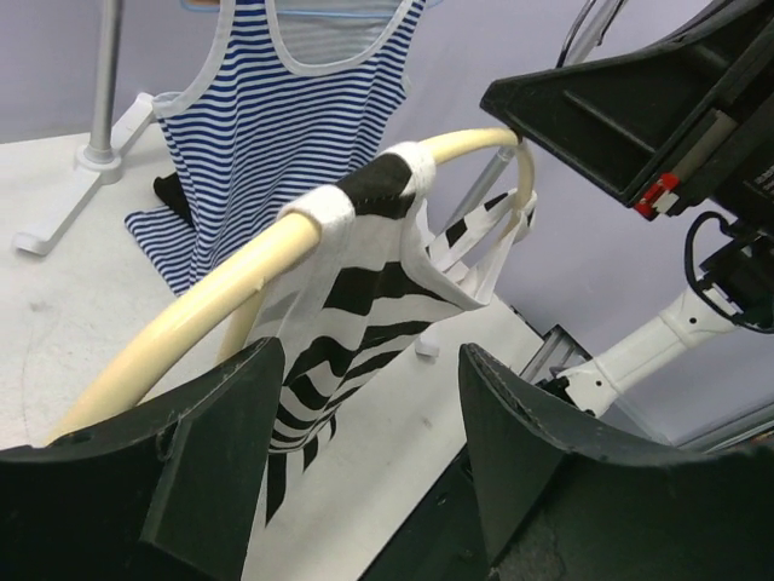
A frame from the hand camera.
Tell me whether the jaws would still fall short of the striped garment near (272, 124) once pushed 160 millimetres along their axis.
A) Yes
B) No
A
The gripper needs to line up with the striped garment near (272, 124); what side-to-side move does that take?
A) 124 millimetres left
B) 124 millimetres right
A
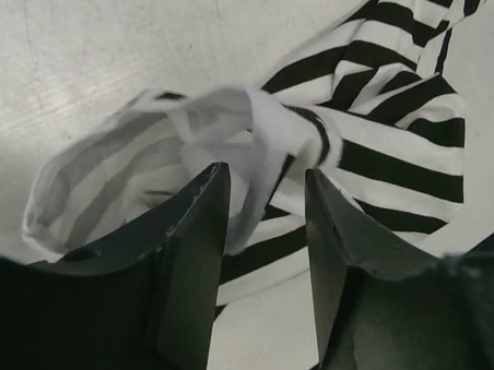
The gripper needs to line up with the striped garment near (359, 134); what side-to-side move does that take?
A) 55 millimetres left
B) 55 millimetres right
B
